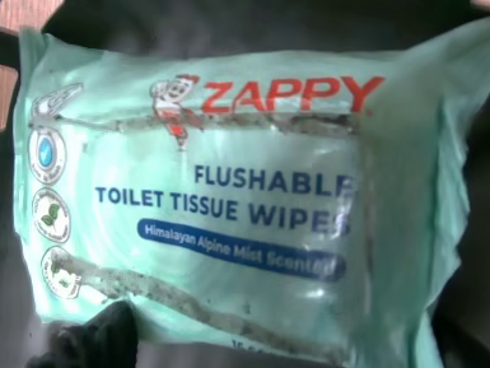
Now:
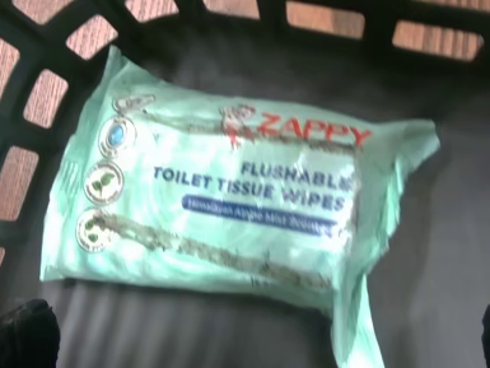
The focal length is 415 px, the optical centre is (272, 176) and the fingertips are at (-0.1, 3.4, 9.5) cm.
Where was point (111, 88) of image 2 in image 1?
[33, 86]
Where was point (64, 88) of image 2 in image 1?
[13, 77]
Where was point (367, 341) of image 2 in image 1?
out of view
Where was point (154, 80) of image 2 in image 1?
[91, 59]
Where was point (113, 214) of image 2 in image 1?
[69, 258]
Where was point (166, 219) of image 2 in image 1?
[126, 254]
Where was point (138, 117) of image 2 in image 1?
[62, 123]
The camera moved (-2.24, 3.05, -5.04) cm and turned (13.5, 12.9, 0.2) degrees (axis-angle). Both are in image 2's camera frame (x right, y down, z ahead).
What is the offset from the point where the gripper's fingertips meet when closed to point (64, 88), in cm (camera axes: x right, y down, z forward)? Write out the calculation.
Match in image 1: (13, 77)
Lens distortion: small
With the camera's turn undone = (13, 77) rotated by (-13.5, -12.9, -0.2) degrees = (-130, 169)
Disparity in x = -130 − 64 = -194 px
Pixels from centre = -130 − 272 = -402 px
Depth = (focal length × move right − pixels from centre × move ahead) ÷ disparity = (415 × (-2.24) − (-402) × (-5.04)) ÷ (-194) = (-929.6 − 2026.08) ÷ (-194) = -2955.68 ÷ (-194) = 15.2 cm
Right of the camera = (x − centre x) × depth ÷ focal length = (64 − 272) × 15.2 ÷ 415 = -7.6 cm
Down from the camera = (y − centre y) × depth ÷ focal length = (88 − 176) × 15.2 ÷ 415 = -3.2 cm
Offset = (right, down, depth) − fingertips = (-7.6, -3.2, 15.2) − (-0.1, 3.4, 9.5) = (-7.5, -6.6, 5.7) cm
Would the fingertips close on that exact spot? no
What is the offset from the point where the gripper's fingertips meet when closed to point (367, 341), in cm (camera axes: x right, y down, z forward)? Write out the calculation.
Match in image 1: out of view, so can't triangulate
Depth by eye ≈ 12.2 cm
Right of the camera = (x − centre x) × depth ÷ focal length = (367 − 272) × 12.2 ÷ 415 = 2.8 cm
Down from the camera = (y − centre y) × depth ÷ focal length = (341 − 176) × 12.2 ÷ 415 = 4.9 cm
Offset = (right, down, depth) − fingertips = (2.8, 4.9, 12.2) − (-0.1, 3.4, 9.5) = (2.9, 1.5, 2.7) cm
Would the fingertips close on that exact spot? no
